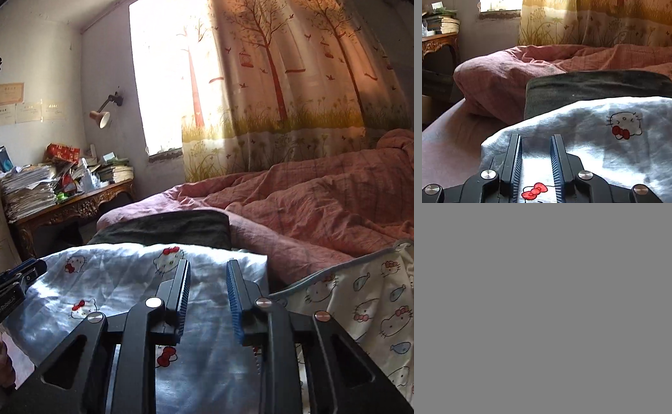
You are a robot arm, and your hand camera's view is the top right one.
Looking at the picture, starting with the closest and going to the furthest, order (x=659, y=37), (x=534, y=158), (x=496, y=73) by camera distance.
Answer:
(x=534, y=158) < (x=496, y=73) < (x=659, y=37)

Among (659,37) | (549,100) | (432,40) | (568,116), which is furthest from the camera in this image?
(659,37)

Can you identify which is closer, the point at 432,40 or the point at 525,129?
the point at 525,129

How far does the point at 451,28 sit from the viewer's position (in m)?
1.012

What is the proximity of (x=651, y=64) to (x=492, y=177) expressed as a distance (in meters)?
0.804

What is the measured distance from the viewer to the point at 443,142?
0.373 metres

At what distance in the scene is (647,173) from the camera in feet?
0.338

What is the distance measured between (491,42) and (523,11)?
31.4 centimetres

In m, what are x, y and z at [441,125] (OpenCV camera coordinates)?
(-0.280, 0.069, 0.434)

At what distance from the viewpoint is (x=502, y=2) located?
1.040 meters

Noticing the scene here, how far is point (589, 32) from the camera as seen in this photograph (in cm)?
101.7

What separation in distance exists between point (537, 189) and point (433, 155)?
0.339m

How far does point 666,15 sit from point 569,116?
115.2cm

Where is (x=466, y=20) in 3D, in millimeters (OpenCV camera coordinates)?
(-541, -550, 1090)

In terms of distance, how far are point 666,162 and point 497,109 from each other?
14.06 inches

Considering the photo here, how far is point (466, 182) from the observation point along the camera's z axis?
0.070 metres

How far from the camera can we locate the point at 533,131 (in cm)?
13.1

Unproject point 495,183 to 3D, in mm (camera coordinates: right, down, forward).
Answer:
(-22, 37, 74)

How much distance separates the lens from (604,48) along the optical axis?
880 millimetres

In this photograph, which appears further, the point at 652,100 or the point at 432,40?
the point at 432,40

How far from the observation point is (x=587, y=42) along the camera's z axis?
1.038 m

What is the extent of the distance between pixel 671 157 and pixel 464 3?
1.341m

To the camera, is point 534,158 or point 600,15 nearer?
point 534,158
